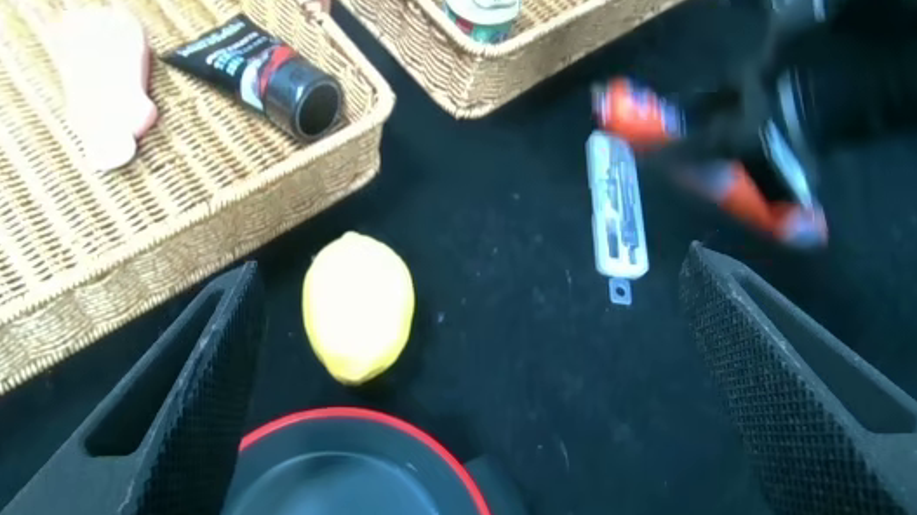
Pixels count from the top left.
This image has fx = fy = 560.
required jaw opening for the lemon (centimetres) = 6
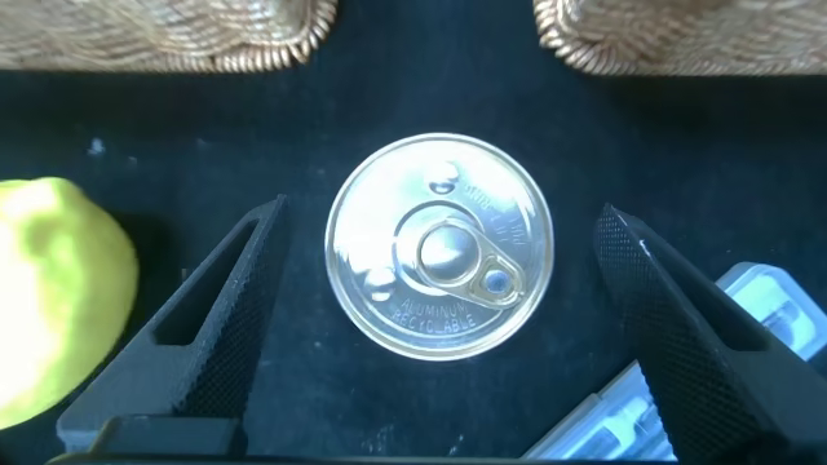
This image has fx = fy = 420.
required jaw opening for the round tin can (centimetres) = 7
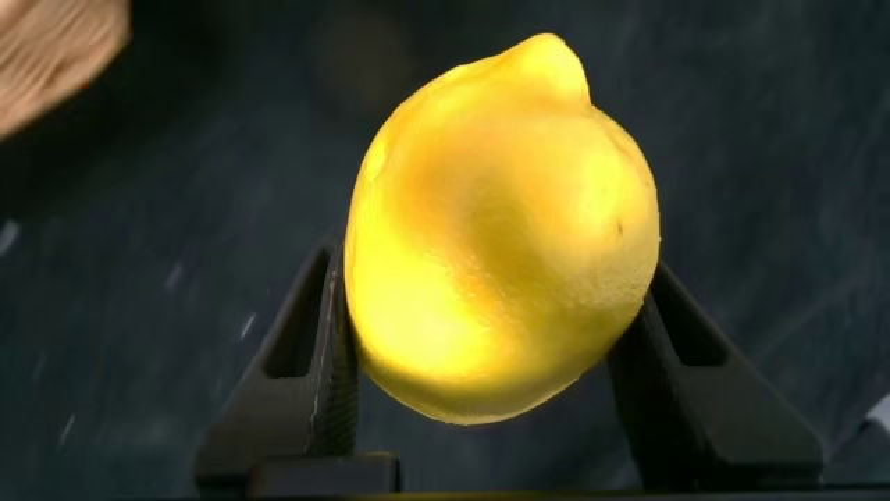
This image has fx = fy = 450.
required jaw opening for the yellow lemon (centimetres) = 6
